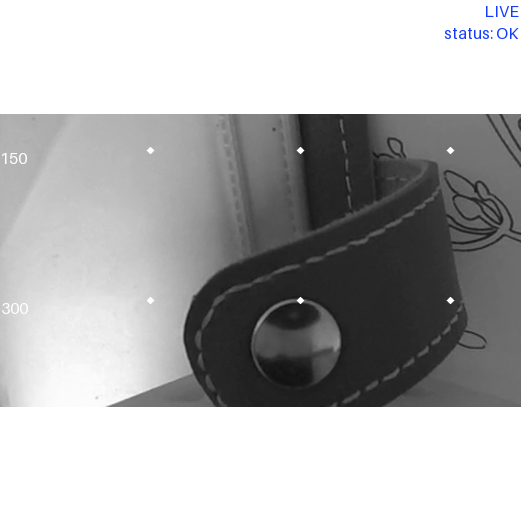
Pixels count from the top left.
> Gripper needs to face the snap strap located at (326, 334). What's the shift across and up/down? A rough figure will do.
right 0.00 meters; up 0.03 meters
